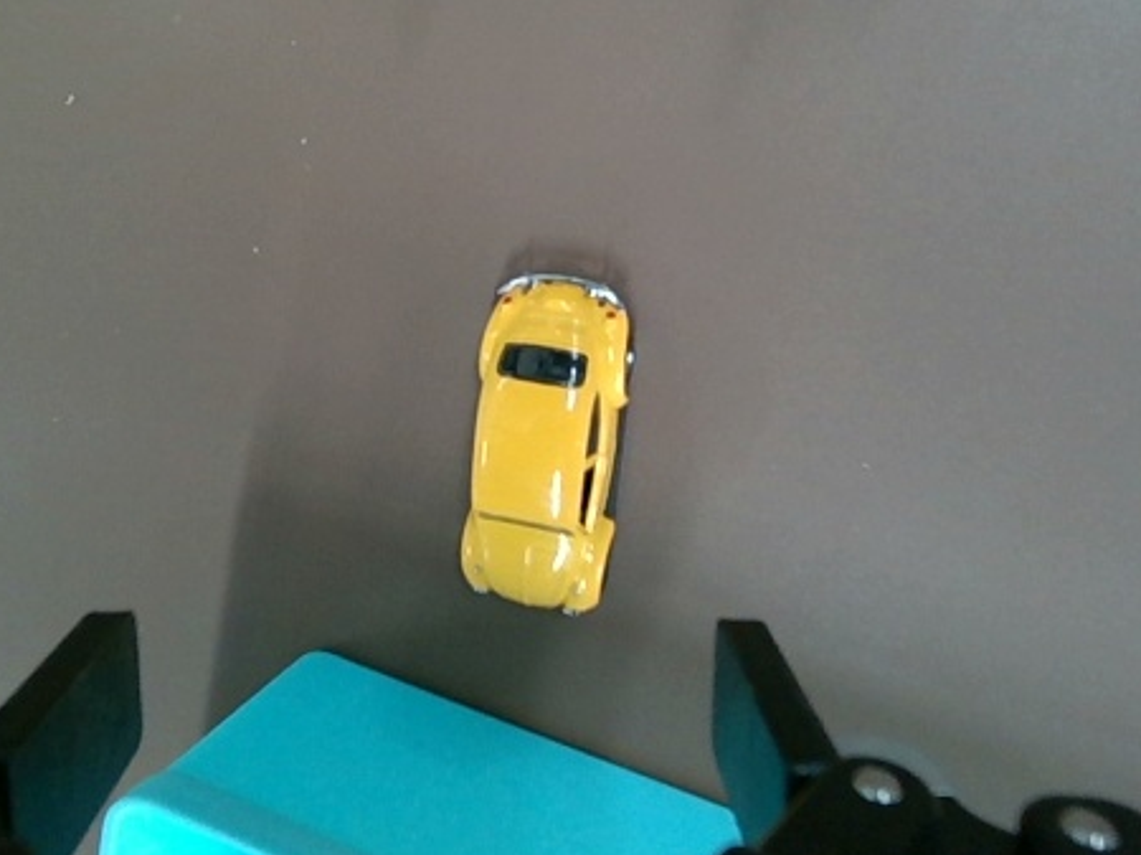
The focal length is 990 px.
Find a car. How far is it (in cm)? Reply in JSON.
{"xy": [548, 442], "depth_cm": 28.9}
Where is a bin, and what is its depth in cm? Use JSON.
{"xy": [419, 787], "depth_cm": 29.5}
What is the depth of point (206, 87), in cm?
33.7
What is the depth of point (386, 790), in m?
0.290
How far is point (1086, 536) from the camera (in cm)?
28.2
